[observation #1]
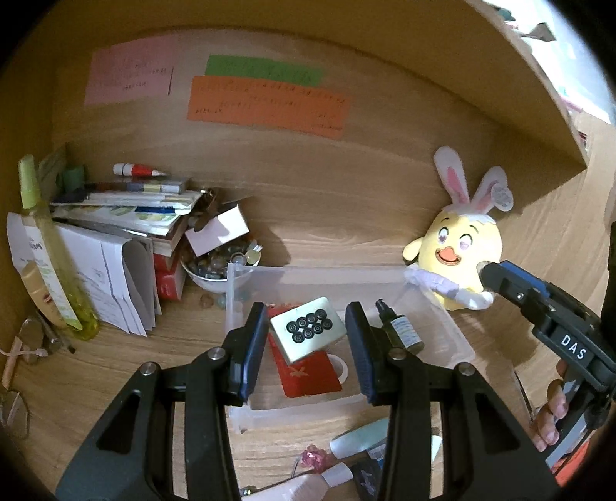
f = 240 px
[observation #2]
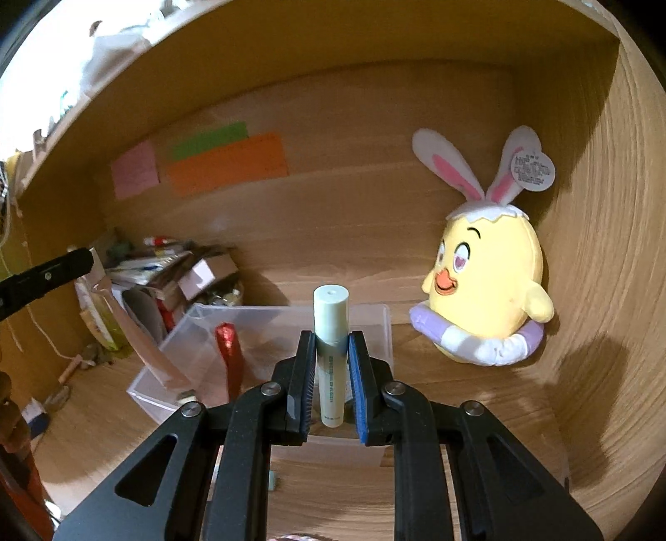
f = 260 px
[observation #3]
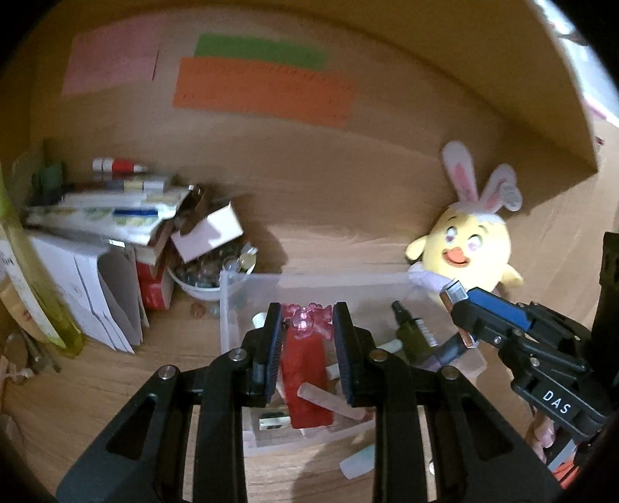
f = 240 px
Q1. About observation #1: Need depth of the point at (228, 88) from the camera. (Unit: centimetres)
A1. 23.3 cm.

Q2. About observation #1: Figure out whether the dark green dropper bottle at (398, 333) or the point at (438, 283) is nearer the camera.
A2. The dark green dropper bottle at (398, 333).

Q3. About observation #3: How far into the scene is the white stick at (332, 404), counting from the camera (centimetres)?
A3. 18.1 cm.

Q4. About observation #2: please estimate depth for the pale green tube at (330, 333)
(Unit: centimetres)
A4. 11.1 cm.

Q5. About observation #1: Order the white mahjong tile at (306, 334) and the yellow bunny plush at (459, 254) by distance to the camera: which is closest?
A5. The white mahjong tile.

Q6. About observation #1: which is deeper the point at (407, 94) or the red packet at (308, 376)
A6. The point at (407, 94).

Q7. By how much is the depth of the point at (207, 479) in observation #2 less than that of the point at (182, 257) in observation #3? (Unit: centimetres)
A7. 18.0 cm.

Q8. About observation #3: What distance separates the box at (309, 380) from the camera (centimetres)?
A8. 19.7 cm.

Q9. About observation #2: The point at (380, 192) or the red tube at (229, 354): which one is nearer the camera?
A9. The red tube at (229, 354).

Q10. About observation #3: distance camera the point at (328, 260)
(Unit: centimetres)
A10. 39.4 cm.

